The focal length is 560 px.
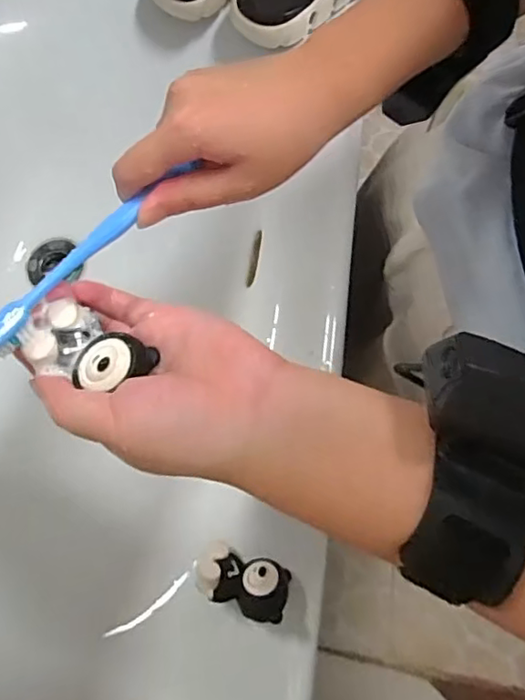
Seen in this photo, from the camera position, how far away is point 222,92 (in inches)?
9.23

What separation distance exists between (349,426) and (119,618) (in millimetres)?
305

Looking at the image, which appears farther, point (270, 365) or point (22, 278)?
point (22, 278)

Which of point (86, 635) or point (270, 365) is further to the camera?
point (86, 635)

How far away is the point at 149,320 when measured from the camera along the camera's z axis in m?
0.271

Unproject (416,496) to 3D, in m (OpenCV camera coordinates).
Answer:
(0.054, 0.045, 0.229)

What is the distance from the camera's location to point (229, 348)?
248 mm

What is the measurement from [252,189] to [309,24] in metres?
0.344

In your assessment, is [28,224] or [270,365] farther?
[28,224]

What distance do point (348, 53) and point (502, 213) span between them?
14.6cm

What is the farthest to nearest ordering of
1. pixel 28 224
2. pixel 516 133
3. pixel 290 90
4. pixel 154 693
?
1. pixel 28 224
2. pixel 154 693
3. pixel 516 133
4. pixel 290 90

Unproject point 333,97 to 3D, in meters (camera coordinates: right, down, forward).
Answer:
(0.033, -0.120, 0.242)

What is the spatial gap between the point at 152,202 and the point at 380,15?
0.466 ft

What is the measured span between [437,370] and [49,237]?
1.693 ft

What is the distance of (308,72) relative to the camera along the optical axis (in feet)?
0.772

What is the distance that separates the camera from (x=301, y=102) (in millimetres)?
238

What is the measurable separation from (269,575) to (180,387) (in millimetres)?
194

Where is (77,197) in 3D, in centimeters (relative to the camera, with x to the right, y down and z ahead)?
(-21.6, -18.5, 61.3)

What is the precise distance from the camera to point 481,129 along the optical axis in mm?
345

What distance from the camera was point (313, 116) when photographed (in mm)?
243

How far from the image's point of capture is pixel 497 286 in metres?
0.339

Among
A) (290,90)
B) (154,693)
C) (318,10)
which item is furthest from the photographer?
(318,10)

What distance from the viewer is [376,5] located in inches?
9.47
